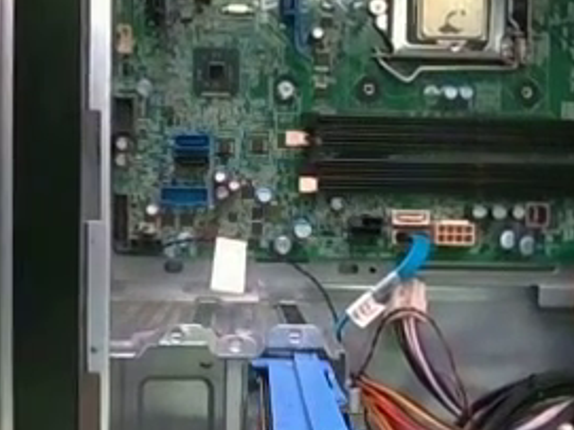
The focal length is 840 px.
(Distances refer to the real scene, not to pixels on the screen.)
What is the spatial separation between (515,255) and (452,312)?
0.041 m

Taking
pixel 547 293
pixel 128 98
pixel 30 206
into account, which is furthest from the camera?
pixel 547 293

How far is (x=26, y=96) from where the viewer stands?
234 millimetres

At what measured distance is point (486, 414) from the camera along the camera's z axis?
363 millimetres

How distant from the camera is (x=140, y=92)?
388 millimetres

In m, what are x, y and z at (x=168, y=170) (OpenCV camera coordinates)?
(-0.055, -0.021, 0.389)

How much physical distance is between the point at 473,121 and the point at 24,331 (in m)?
0.239

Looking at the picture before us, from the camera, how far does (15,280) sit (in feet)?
0.764

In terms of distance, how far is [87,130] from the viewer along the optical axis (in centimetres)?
23.8

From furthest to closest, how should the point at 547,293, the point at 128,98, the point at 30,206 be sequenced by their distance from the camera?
the point at 547,293 > the point at 128,98 > the point at 30,206

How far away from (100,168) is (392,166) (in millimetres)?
182

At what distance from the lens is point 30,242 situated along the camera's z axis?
234 millimetres

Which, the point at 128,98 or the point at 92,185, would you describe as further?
the point at 128,98

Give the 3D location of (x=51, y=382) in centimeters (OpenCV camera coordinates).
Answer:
(-6.7, 4.8, 23.4)

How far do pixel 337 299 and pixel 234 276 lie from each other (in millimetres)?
83

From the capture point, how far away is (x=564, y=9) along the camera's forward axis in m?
0.401

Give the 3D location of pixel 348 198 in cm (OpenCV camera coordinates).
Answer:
(2.8, -0.8, 39.3)

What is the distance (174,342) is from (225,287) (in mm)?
84

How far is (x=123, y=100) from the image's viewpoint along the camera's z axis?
15.03 inches

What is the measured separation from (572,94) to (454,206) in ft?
0.254

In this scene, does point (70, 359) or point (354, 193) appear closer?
point (70, 359)

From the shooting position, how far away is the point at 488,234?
39.9 cm

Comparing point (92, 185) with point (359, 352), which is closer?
point (92, 185)
